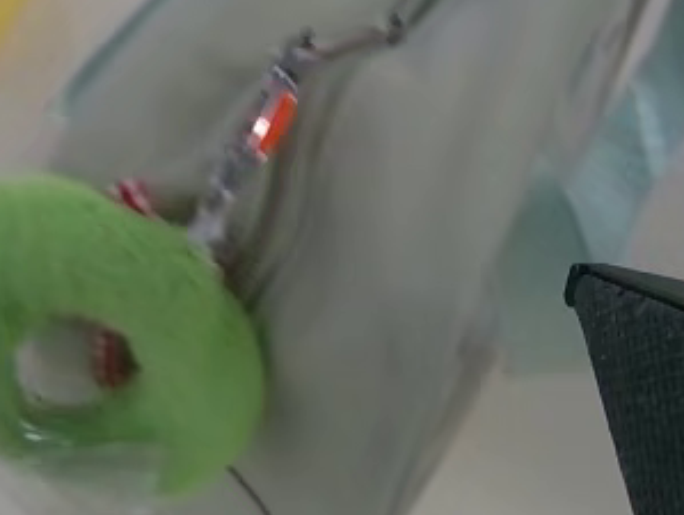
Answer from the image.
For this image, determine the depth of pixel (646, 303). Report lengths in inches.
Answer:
I'd say 3.7 in.
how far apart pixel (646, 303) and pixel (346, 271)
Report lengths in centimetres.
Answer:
~6.9 cm
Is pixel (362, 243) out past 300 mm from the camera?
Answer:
no
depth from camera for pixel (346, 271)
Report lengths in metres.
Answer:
0.156 m.
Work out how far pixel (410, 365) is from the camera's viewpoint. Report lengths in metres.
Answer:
Approximately 0.156 m.
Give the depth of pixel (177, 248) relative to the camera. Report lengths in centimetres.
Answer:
I'd estimate 14.8 cm.
